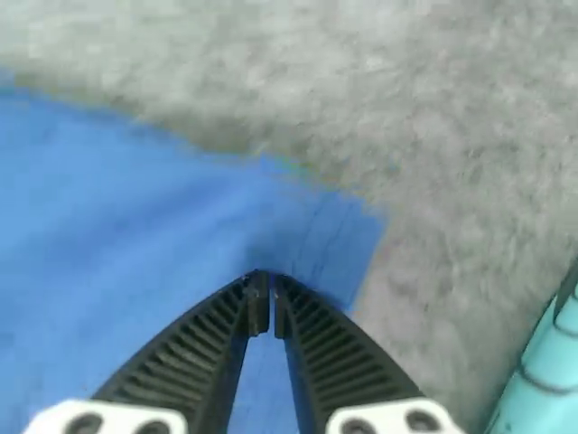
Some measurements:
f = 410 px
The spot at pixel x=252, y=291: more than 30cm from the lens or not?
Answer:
no
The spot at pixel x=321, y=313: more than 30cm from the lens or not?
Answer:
no
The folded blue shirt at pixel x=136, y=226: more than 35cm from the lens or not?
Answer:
no
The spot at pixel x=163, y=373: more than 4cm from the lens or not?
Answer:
yes
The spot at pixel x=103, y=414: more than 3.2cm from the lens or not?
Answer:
yes
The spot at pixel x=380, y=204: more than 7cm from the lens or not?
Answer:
yes
